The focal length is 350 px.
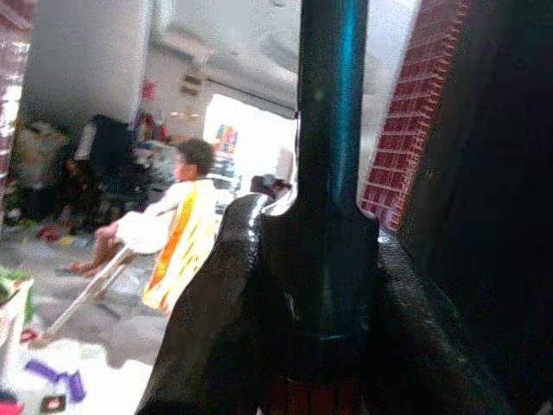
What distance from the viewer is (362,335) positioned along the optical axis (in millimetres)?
62

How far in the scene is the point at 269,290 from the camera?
63 millimetres

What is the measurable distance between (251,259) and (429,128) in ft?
2.95

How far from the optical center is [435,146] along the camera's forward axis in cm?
87.1

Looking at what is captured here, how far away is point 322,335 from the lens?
0.06m

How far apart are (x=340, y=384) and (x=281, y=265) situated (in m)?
0.03

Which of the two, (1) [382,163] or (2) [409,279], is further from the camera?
(1) [382,163]

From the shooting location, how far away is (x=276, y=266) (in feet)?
0.20

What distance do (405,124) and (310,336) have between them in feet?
3.06

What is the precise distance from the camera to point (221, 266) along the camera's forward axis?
64 mm

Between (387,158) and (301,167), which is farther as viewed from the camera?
(387,158)

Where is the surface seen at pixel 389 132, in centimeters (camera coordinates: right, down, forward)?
(29.7, -19.6, 94.9)

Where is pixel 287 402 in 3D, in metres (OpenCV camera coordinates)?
(0.002, 0.038, 0.067)

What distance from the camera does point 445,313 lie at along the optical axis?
5.7cm

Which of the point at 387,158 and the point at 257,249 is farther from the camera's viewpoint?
the point at 387,158

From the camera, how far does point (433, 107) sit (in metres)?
0.85

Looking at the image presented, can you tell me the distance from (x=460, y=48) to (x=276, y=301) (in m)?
0.98

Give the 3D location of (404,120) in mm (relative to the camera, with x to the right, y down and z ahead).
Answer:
(325, -219, 910)

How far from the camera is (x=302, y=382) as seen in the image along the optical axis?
0.06 m

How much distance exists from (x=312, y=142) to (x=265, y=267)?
2.4 centimetres
